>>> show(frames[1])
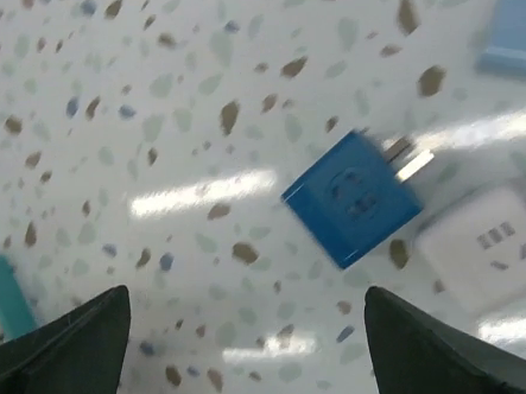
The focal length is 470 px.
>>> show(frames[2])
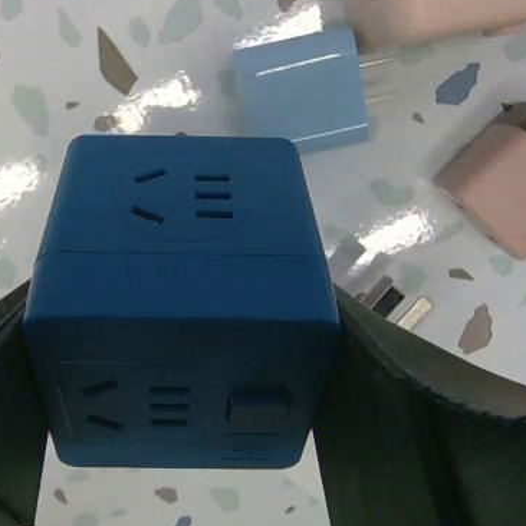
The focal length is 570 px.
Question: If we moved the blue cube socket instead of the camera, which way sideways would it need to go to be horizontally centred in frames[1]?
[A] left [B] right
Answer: A

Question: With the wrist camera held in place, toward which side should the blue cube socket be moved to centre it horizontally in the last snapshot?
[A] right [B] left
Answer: A

